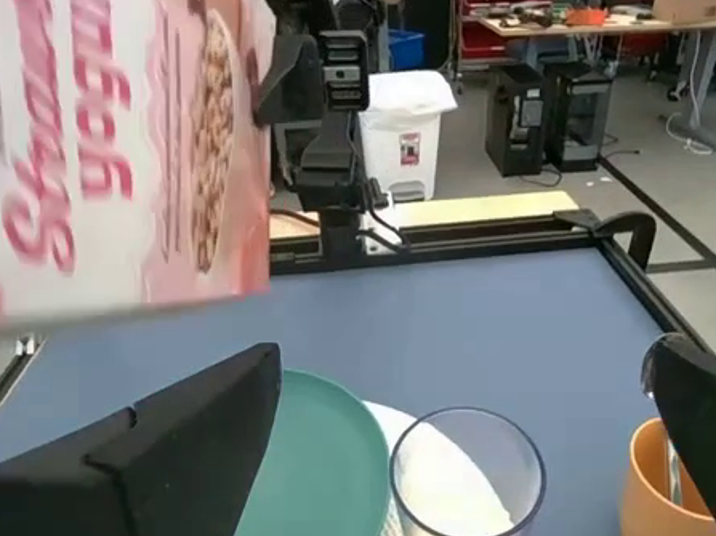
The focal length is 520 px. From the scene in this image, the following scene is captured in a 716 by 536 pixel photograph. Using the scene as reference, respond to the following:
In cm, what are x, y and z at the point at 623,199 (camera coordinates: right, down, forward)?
(139.2, -36.1, 256.0)

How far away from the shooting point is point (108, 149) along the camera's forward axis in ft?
0.563

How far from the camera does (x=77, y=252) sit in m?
0.160

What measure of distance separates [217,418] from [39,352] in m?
0.640

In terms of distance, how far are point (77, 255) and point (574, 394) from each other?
47.0 cm

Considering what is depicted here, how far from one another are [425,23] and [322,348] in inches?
164.01

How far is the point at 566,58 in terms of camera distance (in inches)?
128.96

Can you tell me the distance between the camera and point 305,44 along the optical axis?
0.359 m

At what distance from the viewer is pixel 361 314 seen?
2.064 feet

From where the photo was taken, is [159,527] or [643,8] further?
[643,8]

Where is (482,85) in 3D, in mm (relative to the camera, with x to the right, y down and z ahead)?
(1106, -1607, 4445)

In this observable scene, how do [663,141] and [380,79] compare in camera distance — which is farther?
[663,141]

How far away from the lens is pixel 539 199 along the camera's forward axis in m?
0.832

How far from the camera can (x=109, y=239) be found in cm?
17.4

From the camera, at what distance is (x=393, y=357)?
564 millimetres

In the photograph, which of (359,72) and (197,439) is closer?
(197,439)

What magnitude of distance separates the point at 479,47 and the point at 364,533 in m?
4.559
